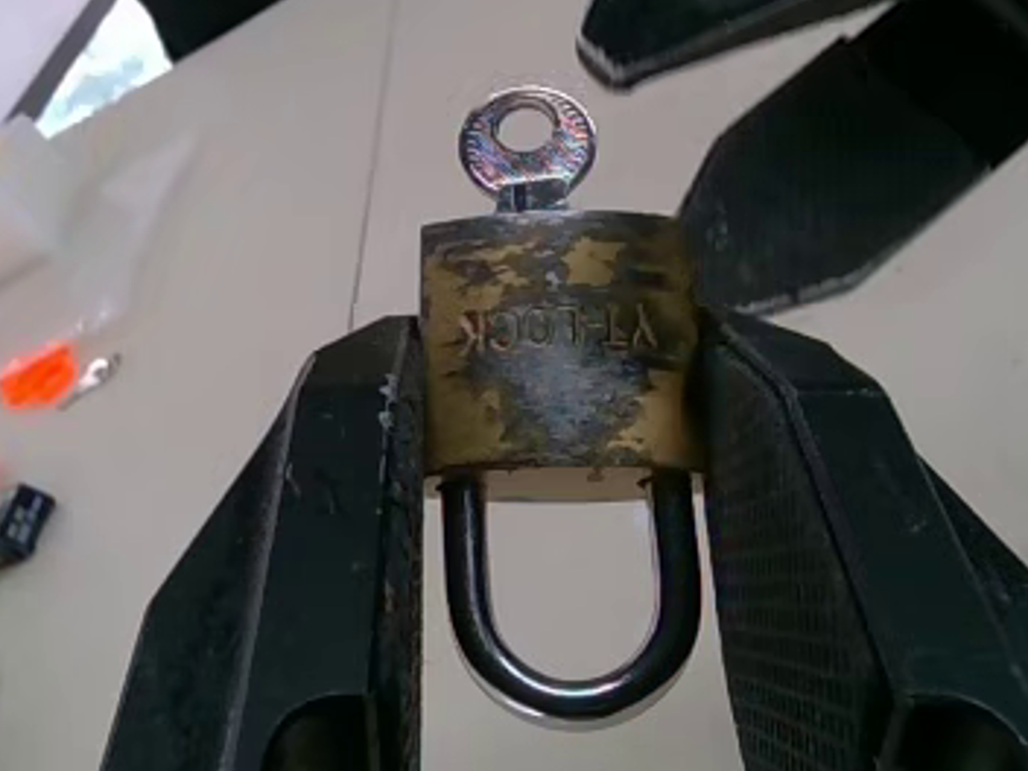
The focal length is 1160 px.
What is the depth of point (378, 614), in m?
0.063
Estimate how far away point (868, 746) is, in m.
0.060
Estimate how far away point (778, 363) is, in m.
0.084
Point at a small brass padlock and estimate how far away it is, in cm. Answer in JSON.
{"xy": [559, 322], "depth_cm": 9.5}
